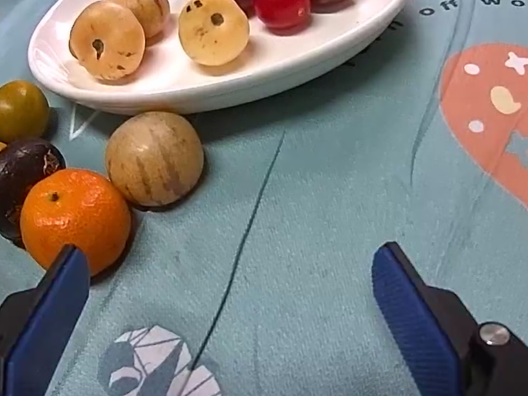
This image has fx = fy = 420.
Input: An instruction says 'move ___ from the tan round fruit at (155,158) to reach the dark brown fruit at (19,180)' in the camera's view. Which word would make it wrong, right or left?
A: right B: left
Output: A
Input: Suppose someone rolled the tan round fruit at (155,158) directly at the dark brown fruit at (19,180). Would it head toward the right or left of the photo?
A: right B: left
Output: B
